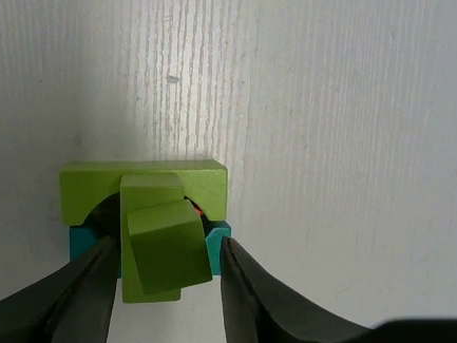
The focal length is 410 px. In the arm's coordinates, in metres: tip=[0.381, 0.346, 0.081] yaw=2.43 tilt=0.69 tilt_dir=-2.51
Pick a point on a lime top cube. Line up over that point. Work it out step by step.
Lime top cube: pixel (162, 250)
Where the gripper would land: (168, 246)
Error right in the picture ≈ -0.004 m
Error up in the picture ≈ 0.002 m
Picture right, in the arm's axes = (cos(yaw), sin(yaw)) = (cos(2.43), sin(2.43)) = (-0.757, 0.653)
Picture up, in the arm's axes = (-sin(yaw), cos(yaw)) = (-0.653, -0.757)
Move = error right × picture right + error up × picture up = -0.004 × (-0.757, 0.653) + 0.002 × (-0.653, -0.757) = (0.002, -0.004) m
Goal = tip + move = (0.381, 0.346) + (0.002, -0.004) = (0.383, 0.342) m
Distance to move = √(0.002² + (-0.004)²) = 0.004 m
Lined up before the move (within 0.02 m)? 0.004 < 0.02, so yes
